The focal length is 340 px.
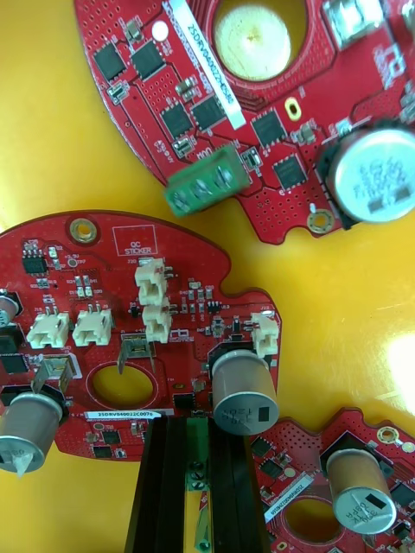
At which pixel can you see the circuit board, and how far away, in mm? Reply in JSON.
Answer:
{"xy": [104, 294], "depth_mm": 85}

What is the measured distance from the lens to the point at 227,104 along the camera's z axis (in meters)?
0.07

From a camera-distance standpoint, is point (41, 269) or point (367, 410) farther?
point (367, 410)

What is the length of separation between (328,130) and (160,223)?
42 millimetres

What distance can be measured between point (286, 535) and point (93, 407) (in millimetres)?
82

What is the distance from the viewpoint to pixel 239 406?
78mm

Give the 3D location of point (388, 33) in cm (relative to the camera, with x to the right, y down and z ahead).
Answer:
(3.6, -4.5, 6.4)

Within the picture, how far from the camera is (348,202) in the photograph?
6.1 centimetres

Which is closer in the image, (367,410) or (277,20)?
(277,20)

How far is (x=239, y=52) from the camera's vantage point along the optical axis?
0.236 feet

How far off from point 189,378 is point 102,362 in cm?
2.5

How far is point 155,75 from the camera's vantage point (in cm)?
7.4

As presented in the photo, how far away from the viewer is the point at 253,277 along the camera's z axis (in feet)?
0.30

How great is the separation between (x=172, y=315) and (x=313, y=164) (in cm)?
4.9

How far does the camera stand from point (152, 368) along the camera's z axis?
0.310 feet

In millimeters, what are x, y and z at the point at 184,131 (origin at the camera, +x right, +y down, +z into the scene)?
(-3, -31, 78)

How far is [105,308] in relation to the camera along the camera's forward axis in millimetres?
87

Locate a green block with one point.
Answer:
(197, 458)
